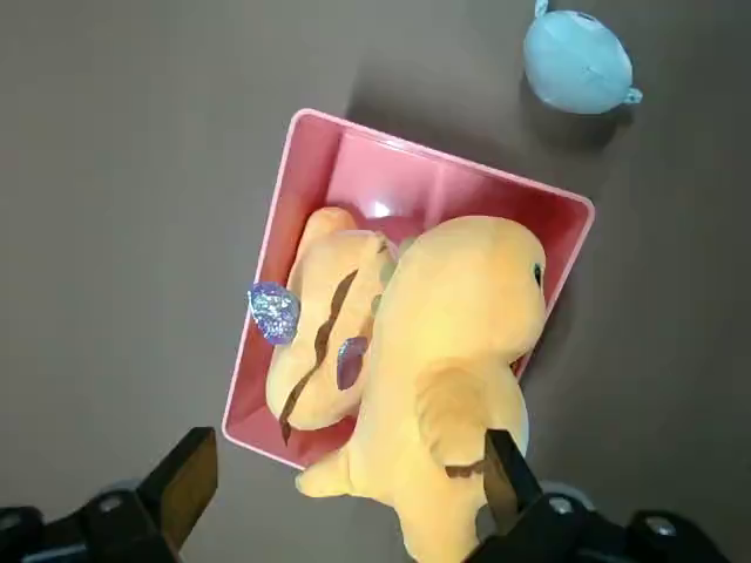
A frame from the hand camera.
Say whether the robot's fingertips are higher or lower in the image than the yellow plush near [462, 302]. lower
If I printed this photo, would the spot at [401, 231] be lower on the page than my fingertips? no
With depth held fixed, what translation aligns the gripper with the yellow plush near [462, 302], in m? 0.062 meters right; 0.023 meters up
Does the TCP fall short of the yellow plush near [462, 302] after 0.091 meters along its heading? yes
